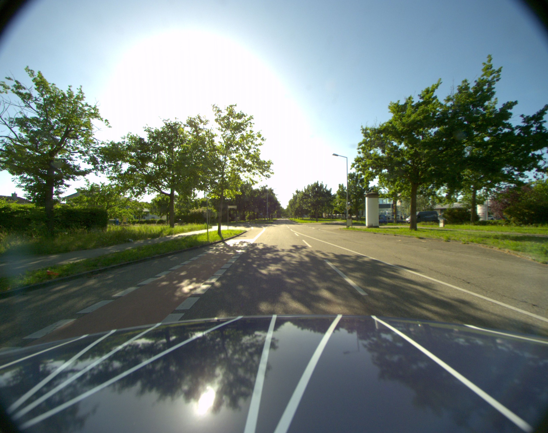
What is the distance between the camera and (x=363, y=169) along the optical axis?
14.6 m

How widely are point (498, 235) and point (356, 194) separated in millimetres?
33073

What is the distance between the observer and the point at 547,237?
1172cm

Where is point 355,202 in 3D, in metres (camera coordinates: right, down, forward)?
(19.62, -3.95, 47.24)

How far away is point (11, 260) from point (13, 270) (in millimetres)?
2478

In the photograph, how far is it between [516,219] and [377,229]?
35.6 ft

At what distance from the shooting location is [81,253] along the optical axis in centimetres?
912

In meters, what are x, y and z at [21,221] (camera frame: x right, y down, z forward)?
(-14.28, 0.13, 10.85)

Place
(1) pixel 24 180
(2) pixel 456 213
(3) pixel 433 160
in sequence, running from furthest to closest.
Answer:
1. (2) pixel 456 213
2. (3) pixel 433 160
3. (1) pixel 24 180

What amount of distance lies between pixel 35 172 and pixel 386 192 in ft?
124

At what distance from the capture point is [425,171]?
45.6ft

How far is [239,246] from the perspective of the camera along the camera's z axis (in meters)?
11.5

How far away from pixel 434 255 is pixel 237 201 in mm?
49031

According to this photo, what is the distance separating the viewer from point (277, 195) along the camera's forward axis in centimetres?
7265

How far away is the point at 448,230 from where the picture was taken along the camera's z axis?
17881 mm

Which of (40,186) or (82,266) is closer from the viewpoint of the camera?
(82,266)

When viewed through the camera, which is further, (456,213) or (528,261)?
(456,213)

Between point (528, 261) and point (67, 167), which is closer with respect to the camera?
point (528, 261)

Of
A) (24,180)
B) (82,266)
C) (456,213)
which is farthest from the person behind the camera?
(456,213)

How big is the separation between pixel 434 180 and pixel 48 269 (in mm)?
18899

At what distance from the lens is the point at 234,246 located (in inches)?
455

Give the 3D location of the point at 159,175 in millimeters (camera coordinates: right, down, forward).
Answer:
(-11406, -4267, 18945)

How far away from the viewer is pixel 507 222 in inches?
692
